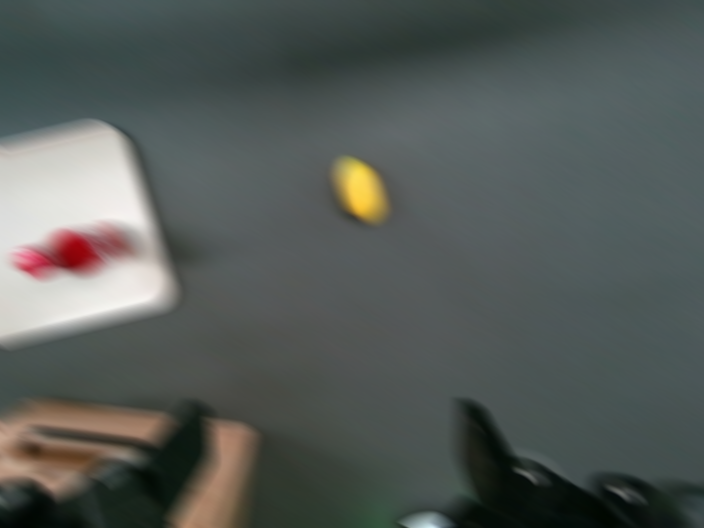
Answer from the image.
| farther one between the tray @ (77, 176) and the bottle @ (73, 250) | the tray |
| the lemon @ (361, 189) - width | 5.7 cm |
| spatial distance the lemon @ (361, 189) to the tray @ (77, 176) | 39.6 cm |
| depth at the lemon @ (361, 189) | 56.9 cm |
